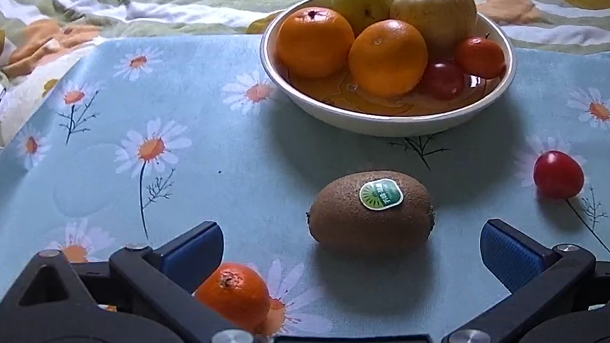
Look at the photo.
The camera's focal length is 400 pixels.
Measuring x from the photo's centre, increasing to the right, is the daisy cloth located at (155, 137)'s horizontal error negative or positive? negative
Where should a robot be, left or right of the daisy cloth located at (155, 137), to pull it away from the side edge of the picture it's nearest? right
